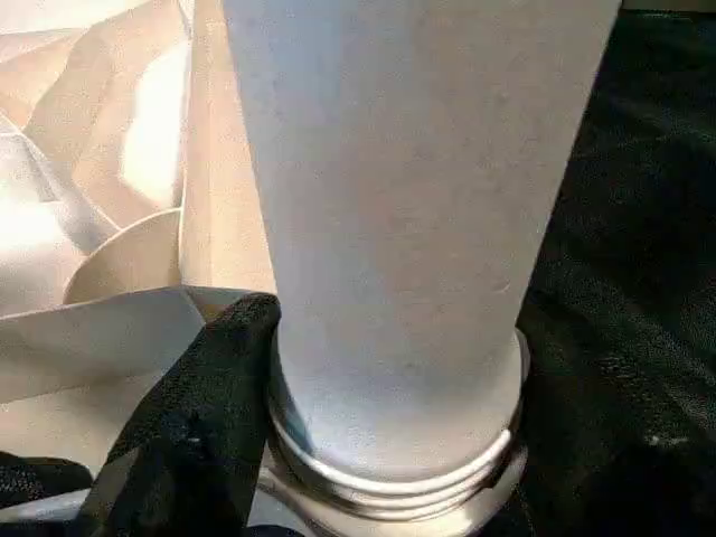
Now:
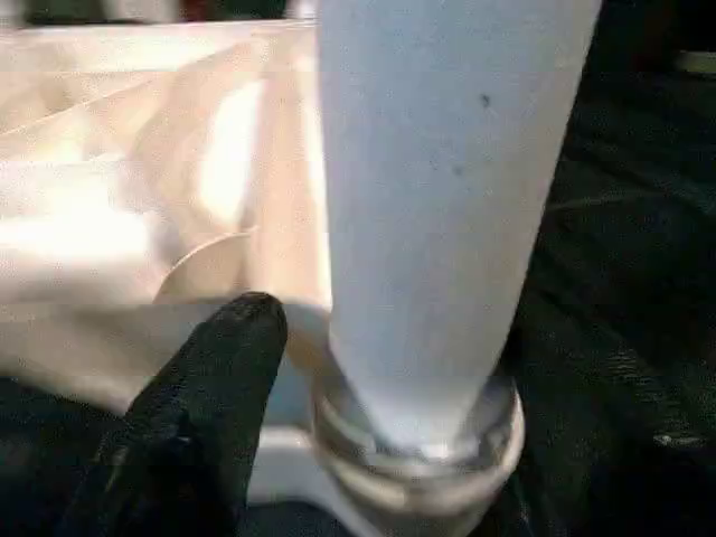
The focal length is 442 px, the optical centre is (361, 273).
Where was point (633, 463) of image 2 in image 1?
on the gripper
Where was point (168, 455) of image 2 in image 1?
on the gripper
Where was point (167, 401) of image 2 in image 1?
on the gripper
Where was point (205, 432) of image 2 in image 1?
on the gripper
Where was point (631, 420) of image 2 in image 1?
on the gripper
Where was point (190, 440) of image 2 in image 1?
on the gripper
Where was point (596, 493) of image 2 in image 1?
on the gripper
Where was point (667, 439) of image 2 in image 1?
on the gripper
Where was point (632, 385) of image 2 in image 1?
on the gripper
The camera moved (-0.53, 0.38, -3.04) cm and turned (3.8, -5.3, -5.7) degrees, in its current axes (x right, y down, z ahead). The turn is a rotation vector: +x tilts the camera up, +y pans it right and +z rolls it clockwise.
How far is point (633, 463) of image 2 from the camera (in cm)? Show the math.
In image 1: it moves with the camera, so can't triangulate
Depth by eye: about 6.2 cm
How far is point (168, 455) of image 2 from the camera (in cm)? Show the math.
In image 1: it moves with the camera, so can't triangulate
Depth by eye: about 6.2 cm
